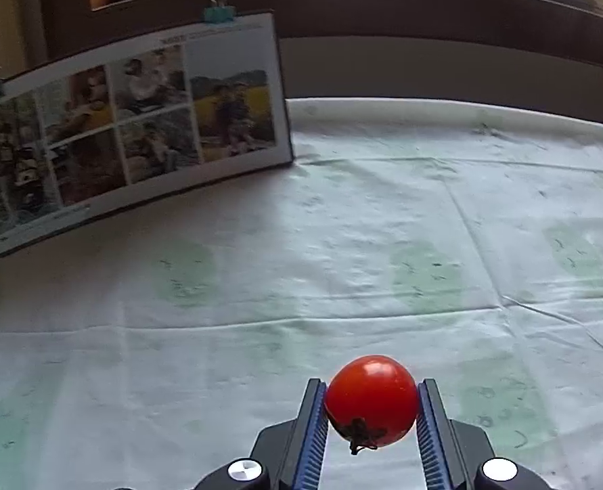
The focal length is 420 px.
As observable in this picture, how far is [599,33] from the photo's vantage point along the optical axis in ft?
1.967

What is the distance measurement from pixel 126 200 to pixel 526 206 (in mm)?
334

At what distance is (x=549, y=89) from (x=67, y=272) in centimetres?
82.1

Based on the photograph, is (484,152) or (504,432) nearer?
(504,432)

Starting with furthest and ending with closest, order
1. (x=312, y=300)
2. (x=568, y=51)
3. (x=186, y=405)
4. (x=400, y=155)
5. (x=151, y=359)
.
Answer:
(x=568, y=51) > (x=400, y=155) > (x=312, y=300) > (x=151, y=359) > (x=186, y=405)

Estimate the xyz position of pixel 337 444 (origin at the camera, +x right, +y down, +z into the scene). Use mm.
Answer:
(14, 86, 166)

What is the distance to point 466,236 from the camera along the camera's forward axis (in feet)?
0.908

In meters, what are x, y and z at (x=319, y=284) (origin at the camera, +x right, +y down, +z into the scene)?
(0.011, 0.023, 0.247)

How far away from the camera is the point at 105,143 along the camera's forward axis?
0.314m

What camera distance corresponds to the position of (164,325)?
229 mm

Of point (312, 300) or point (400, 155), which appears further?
point (400, 155)

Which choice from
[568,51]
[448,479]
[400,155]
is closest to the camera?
[448,479]

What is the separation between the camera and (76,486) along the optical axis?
15.1cm

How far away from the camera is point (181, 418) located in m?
0.181

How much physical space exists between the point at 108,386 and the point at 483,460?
0.628ft

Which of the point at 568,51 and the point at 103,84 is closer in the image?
the point at 103,84

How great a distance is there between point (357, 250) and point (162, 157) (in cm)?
18.6

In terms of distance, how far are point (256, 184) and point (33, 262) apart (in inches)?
7.93

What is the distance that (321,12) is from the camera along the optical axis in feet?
2.090

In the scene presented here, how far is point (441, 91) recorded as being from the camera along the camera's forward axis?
686 mm

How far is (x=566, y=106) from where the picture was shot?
679 mm

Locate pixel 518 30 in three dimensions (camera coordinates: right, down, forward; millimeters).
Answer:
(381, -416, 628)

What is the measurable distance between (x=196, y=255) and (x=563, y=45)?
779 mm
